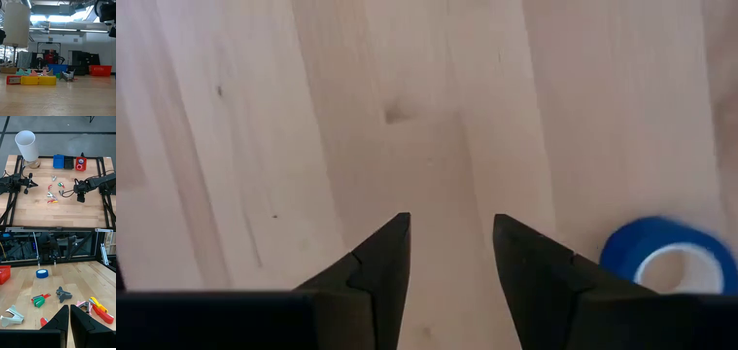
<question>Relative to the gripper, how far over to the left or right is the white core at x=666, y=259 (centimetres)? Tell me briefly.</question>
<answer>It's 13.5cm to the right.</answer>
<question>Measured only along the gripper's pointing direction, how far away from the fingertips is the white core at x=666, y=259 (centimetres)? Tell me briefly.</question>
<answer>Still 6.3cm.</answer>
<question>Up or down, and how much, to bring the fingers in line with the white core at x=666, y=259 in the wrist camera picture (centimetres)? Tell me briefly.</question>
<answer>Shift 5.8cm down to line up.</answer>
